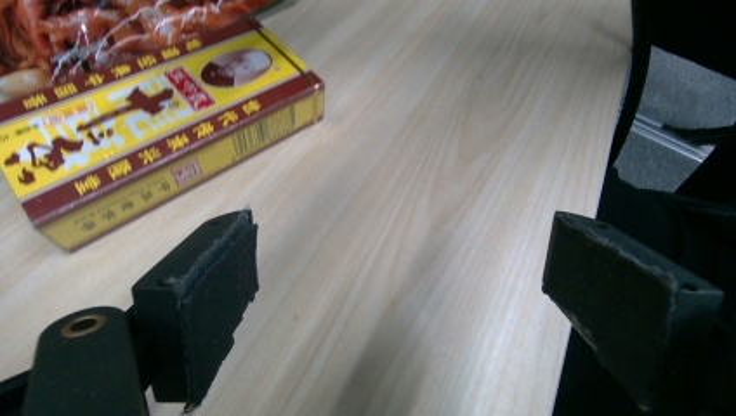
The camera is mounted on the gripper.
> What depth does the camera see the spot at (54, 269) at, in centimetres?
Its depth is about 13.7 cm.
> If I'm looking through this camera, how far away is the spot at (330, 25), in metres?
0.230 m, roughly.
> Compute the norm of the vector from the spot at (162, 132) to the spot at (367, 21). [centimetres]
roughly 15.0 cm
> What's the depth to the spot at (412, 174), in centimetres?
It's about 18.1 cm away.
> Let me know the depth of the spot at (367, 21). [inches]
It's 9.3 in away.
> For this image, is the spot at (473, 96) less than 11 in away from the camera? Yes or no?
Yes
